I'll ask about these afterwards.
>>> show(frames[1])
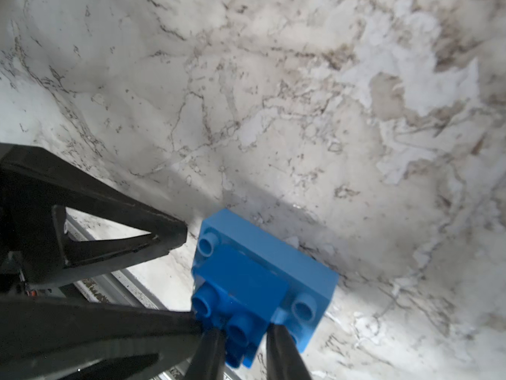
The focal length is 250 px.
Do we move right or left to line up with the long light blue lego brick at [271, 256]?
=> Right
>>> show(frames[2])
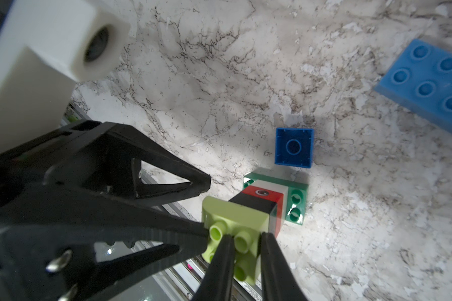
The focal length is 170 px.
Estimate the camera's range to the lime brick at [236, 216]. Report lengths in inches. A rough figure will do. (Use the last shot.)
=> 4 in
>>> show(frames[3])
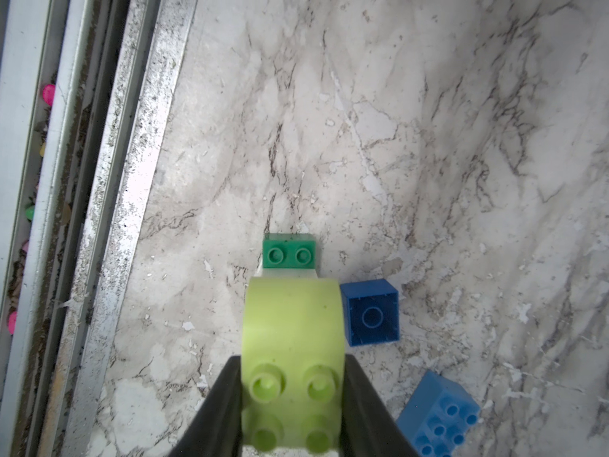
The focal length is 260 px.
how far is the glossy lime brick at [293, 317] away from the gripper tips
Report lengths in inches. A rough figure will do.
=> 1 in
